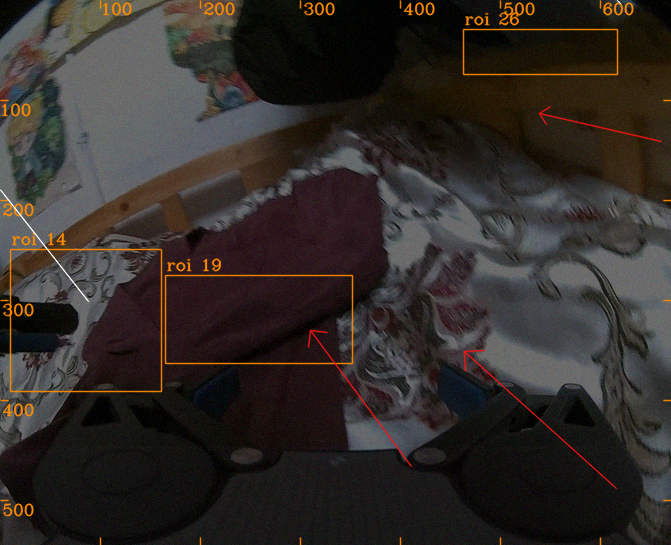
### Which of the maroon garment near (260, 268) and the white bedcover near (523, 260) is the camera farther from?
the maroon garment

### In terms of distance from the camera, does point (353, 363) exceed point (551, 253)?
yes

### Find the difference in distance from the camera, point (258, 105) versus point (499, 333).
435mm

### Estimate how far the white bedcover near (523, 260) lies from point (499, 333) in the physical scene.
49mm

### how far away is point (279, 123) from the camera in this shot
610mm

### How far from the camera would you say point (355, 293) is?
257mm

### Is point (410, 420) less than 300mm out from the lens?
yes

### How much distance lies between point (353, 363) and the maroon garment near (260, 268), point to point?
195mm

